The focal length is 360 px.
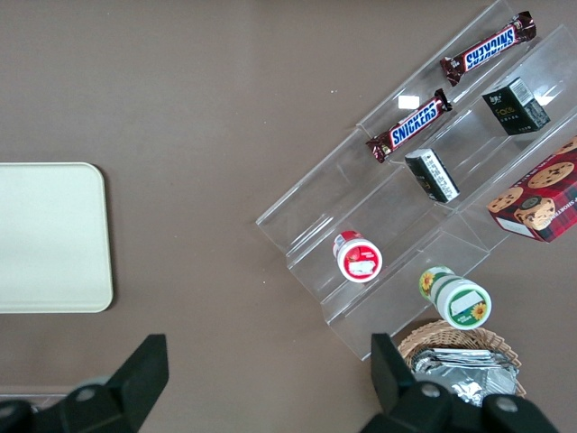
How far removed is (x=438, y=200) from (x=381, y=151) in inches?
4.22

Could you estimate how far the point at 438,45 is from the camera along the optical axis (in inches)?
22.03

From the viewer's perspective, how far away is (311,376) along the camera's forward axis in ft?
2.102

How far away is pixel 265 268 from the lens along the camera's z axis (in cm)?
61.1

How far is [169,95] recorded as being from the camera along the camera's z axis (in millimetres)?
570

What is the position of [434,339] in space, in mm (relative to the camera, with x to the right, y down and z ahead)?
(235, 211, 602)

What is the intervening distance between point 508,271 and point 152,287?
605mm

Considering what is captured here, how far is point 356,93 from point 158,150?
1.091 ft

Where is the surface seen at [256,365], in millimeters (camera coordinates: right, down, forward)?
(-67, 271, 639)

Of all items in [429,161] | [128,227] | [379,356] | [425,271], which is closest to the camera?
[379,356]

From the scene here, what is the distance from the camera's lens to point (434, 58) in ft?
1.826

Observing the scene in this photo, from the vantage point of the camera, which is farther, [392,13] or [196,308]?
[196,308]

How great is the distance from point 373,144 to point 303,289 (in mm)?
268

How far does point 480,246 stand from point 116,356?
2.115 feet

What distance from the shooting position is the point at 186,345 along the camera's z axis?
634 millimetres

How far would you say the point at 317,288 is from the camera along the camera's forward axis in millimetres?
597

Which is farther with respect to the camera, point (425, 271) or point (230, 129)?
point (230, 129)

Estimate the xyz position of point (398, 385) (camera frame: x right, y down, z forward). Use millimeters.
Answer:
(31, 51, 107)

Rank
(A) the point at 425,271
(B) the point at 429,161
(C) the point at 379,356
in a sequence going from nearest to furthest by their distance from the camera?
(C) the point at 379,356, (B) the point at 429,161, (A) the point at 425,271

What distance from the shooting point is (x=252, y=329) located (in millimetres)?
628

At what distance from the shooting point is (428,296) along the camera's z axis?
1.452 feet

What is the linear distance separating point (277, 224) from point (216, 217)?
0.102 metres

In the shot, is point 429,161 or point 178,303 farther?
point 178,303
